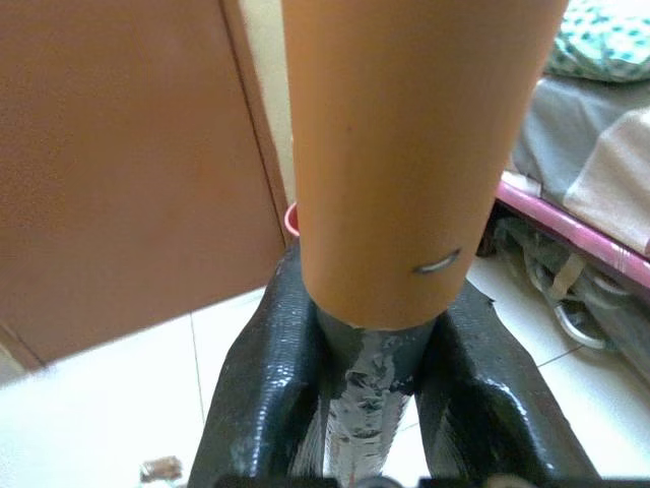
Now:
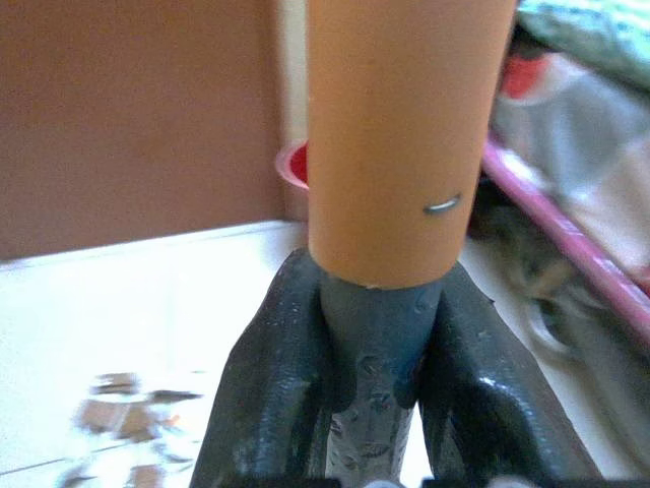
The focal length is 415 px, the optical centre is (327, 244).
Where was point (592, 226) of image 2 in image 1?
[589, 216]
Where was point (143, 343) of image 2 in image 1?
[182, 420]
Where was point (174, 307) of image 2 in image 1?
[206, 380]
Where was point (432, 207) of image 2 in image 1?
moved
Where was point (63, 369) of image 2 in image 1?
[107, 462]
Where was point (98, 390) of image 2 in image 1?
[144, 477]
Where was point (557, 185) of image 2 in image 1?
[544, 185]
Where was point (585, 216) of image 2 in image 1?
[578, 208]
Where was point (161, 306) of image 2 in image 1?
[194, 381]
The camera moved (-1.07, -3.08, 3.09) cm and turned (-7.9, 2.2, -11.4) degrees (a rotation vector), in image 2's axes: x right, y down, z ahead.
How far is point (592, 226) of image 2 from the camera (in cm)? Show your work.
Match in image 1: (589, 216)
Lens distortion: small
With the camera's turn undone = (589, 216) rotated by (7.9, -2.2, 11.4) degrees = (576, 210)
Shift in x = 576 - 592 = -16 px
Pixels from centre = 576 - 327 = 249 px
Depth = (focal length × move right - pixels from centre × move ahead) / shift = (415 × (-1.07) - 249 × 3.09) / (-16) = (-444.05 - 769.41) / (-16) = -1213.46 / (-16) = 75.8 cm
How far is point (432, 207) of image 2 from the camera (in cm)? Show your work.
Match in image 1: it moved, so can't triangulate
Depth by eye ≈ 5.7 cm
